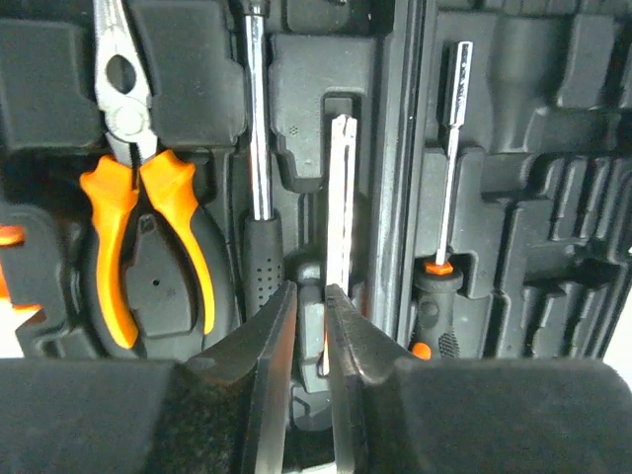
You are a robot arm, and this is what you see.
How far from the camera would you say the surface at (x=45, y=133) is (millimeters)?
Depth: 128 mm.
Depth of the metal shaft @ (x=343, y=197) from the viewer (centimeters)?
About 16.1 cm from the camera.
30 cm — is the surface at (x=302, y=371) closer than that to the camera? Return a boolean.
true
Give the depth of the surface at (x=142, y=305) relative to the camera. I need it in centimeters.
The depth is 16.0 cm.
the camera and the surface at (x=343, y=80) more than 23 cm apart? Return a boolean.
false
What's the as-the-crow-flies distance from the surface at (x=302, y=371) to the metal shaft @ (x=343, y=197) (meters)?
About 0.089 m, straight-line.
